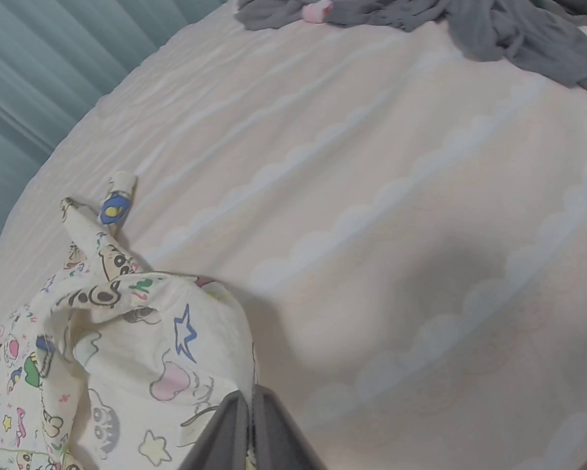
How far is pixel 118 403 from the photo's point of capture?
0.372 ft

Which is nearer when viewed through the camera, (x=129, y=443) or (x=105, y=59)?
(x=129, y=443)

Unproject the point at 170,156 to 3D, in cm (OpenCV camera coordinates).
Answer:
(-13.1, -8.9, 25.3)

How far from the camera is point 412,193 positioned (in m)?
0.141

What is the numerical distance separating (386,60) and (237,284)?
238mm

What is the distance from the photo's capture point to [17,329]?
21.0 cm

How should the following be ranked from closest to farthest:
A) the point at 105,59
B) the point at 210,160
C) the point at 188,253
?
the point at 188,253, the point at 210,160, the point at 105,59

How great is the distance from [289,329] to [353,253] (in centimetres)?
5.1

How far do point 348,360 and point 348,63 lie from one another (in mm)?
257

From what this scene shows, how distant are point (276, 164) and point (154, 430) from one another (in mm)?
194

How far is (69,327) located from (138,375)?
0.231 feet

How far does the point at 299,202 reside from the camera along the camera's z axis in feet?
0.534

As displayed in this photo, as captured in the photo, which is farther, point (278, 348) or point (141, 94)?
point (141, 94)

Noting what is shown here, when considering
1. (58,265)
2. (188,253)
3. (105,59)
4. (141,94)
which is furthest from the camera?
(105,59)

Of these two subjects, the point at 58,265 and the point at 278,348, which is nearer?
the point at 278,348

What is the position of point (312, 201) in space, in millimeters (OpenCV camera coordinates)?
(12, -21, 160)

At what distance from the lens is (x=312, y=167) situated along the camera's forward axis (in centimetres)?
17.4

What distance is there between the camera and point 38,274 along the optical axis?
0.907ft

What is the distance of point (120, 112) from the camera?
481 mm

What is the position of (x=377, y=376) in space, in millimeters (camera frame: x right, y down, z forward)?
(39, 60, 102)

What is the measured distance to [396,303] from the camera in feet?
0.379

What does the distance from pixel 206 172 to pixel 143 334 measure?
5.64 inches

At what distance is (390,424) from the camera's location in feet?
0.293
